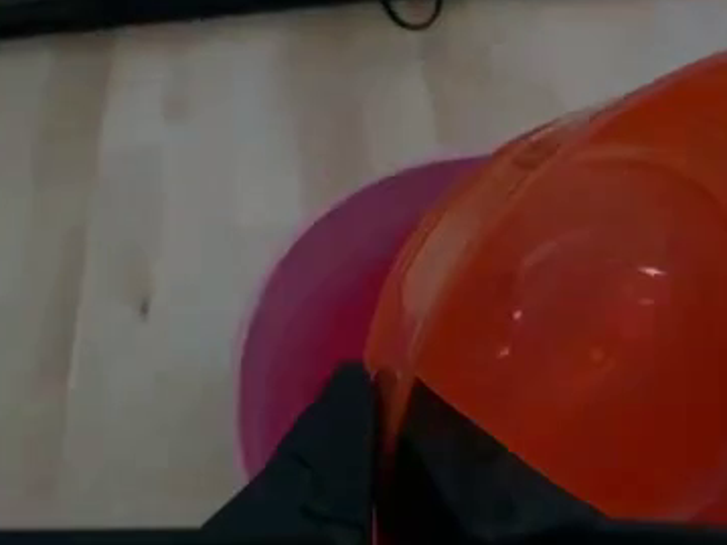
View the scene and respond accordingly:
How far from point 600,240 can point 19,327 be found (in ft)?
1.03

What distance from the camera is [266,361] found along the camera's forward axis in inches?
7.09

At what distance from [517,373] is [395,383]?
6.7 centimetres

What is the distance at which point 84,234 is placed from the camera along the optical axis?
37.9 centimetres

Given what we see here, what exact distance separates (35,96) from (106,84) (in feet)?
0.16

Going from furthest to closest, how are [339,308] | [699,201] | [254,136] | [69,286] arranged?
[254,136] → [69,286] → [339,308] → [699,201]

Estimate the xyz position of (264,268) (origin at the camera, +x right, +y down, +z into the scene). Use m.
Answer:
(-0.057, -0.002, 0.367)

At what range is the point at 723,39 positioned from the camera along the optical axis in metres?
0.46

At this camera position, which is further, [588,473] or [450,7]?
[450,7]

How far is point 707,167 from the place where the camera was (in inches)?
5.58

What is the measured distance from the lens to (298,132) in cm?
42.0

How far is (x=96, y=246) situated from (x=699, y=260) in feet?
1.05

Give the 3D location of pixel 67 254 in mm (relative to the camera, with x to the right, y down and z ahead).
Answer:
(-174, -11, 372)

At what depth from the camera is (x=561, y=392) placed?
0.15 meters

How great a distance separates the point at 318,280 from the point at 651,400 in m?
0.09

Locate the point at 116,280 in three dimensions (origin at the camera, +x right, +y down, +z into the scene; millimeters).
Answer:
(-141, 5, 362)

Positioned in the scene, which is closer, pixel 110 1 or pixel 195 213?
pixel 195 213

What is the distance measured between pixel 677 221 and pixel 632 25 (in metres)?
0.38

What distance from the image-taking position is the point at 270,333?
18.1 centimetres

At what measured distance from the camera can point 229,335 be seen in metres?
0.34

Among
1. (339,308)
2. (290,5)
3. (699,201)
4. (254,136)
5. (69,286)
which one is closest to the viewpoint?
(699,201)

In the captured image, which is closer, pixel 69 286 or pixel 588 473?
pixel 588 473

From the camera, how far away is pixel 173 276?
0.36 m
